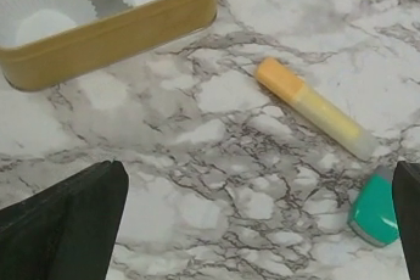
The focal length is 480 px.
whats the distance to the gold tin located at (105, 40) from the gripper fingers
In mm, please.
My estimate: 260 mm.

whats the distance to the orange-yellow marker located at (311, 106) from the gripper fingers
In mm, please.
My estimate: 245 mm.

